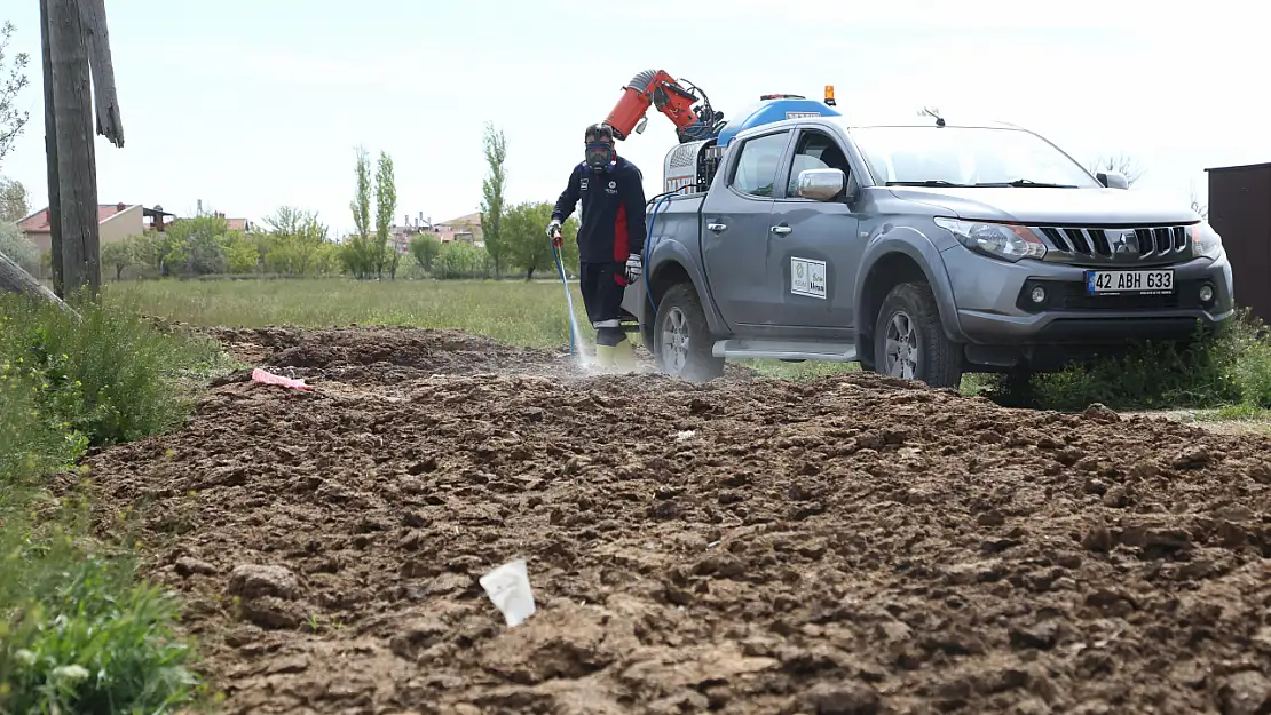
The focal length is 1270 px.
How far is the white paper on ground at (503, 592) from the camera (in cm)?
395.1
